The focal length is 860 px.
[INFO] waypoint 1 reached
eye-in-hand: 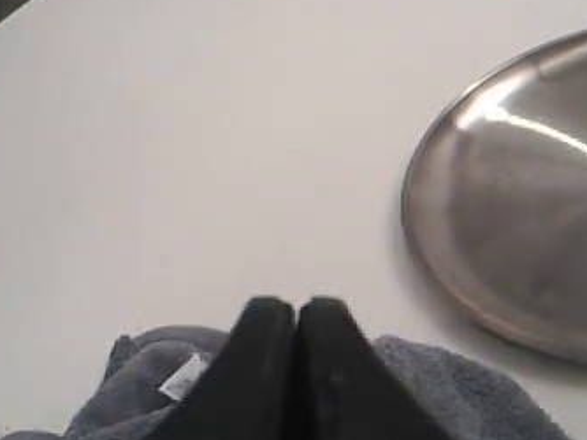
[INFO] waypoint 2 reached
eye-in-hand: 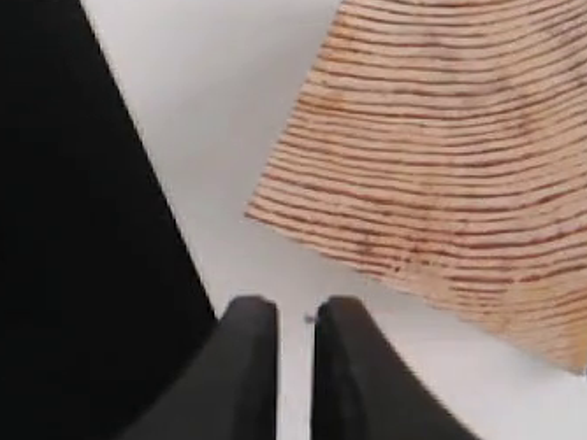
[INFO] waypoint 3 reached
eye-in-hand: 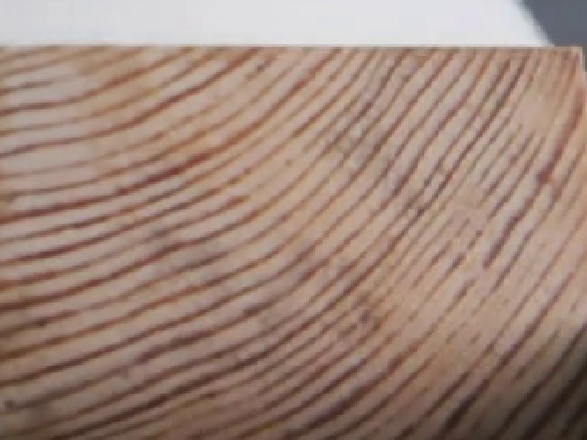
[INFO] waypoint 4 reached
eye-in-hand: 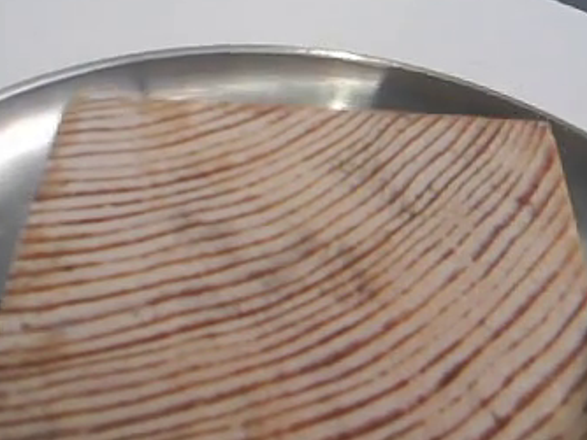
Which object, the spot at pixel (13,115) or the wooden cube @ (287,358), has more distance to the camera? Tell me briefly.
Looks like the spot at pixel (13,115).
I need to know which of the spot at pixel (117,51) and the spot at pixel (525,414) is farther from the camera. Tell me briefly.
The spot at pixel (117,51), by depth.
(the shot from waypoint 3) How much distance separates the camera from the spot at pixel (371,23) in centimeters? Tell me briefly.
Around 50.9 centimetres.
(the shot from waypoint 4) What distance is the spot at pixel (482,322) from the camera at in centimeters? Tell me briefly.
Depth: 10.3 centimetres.
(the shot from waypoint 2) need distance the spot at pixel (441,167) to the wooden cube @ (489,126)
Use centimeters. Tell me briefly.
Straight line: 1.3 centimetres.
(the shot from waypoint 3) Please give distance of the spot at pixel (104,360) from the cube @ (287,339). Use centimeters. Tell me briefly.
About 2.1 centimetres.
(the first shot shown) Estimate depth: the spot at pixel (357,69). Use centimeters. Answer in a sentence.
I'd estimate 67.7 centimetres.
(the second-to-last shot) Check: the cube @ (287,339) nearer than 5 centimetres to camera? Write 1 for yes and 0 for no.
0
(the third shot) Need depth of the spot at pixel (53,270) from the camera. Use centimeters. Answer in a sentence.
It's 10.0 centimetres away.
